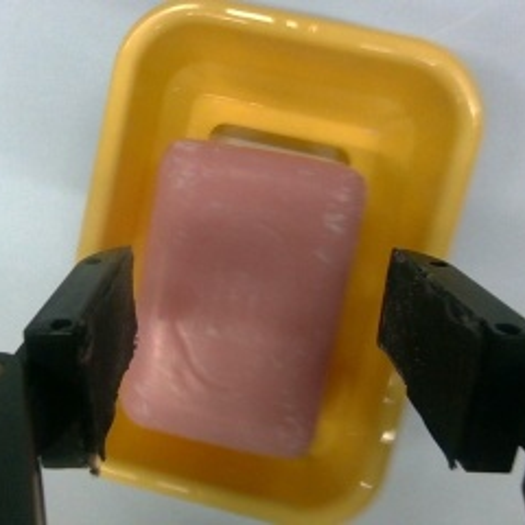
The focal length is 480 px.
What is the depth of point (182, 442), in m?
0.136
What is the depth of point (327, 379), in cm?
12.3
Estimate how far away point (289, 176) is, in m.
0.114
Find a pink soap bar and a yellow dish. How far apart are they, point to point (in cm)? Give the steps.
Pink soap bar: pixel (254, 222), depth ≈ 11.5 cm
Yellow dish: pixel (309, 79), depth ≈ 13.0 cm
Difference in the image plane ≈ 4.3 cm
Depth difference = 13.0 − 11.5 = 1.5 cm
Distance = √(difference in the image plane² + depth difference²) = √(4.3² + 1.5²) = 4.6 cm
